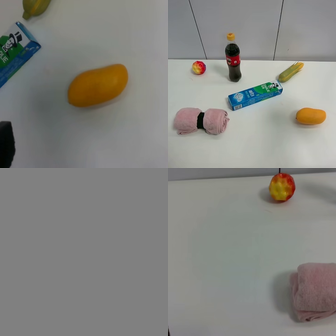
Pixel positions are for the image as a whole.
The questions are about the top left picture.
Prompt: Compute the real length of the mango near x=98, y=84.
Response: 112 mm

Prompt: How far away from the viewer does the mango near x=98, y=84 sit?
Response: 361 mm

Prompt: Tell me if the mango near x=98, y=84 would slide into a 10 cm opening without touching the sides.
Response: Yes

